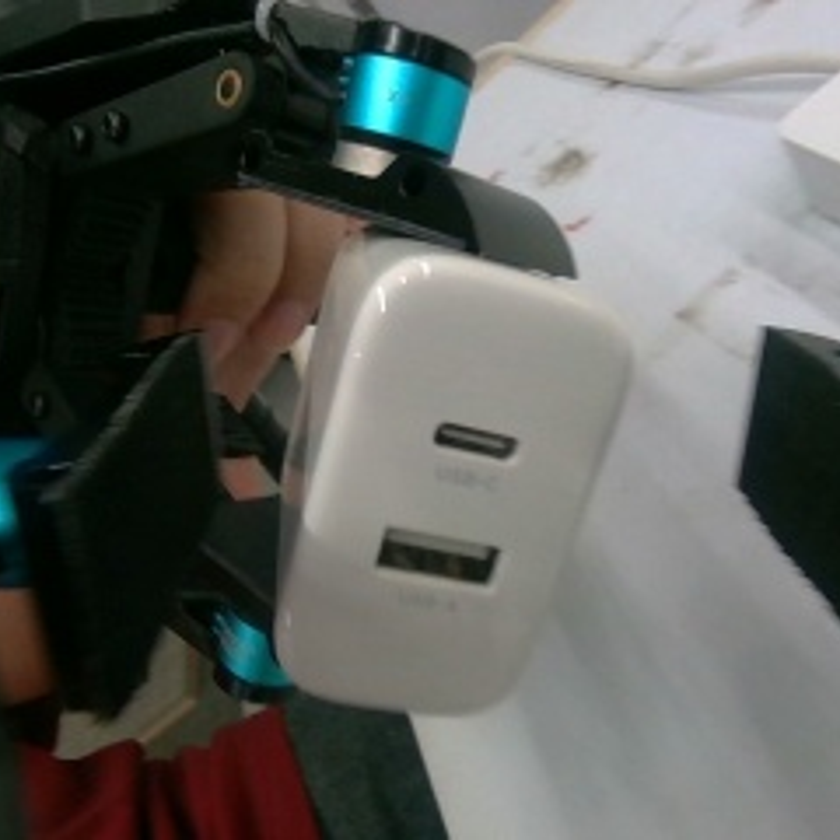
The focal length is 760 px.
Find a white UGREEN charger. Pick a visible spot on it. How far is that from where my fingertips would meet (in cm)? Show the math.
Where the fingertips would meet: at (479, 463), depth ≈ 11.2 cm
White UGREEN charger: at (467, 372), depth ≈ 9.1 cm
Ahead = object depth - fingertip depth = 9.1 - 11.2 = -2.1 cm
Right of the fingertips ≈ -0.3 cm
Down from the fingertips ≈ -1.2 cm
Total distance = sqrt(ahead^2 + right^2 + down^2) = sqrt((-2.1)^2 + (-0.3)^2 + (-1.2)^2) = 2.4 cm
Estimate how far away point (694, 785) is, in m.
0.160
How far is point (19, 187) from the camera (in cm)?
13.0
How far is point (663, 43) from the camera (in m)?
0.379
